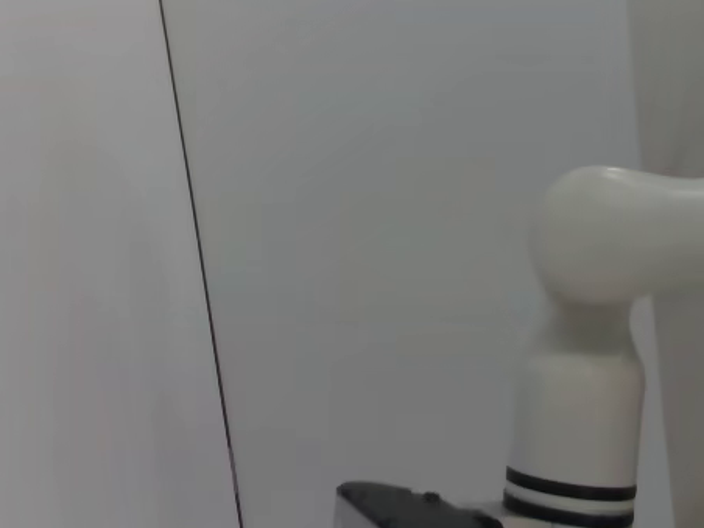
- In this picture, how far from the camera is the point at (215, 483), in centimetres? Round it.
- about 86 centimetres
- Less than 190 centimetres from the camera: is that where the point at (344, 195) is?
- yep
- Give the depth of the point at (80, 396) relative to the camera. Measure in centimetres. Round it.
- about 68 centimetres
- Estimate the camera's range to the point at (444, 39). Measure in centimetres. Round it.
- about 81 centimetres
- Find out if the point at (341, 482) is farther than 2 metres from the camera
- nope
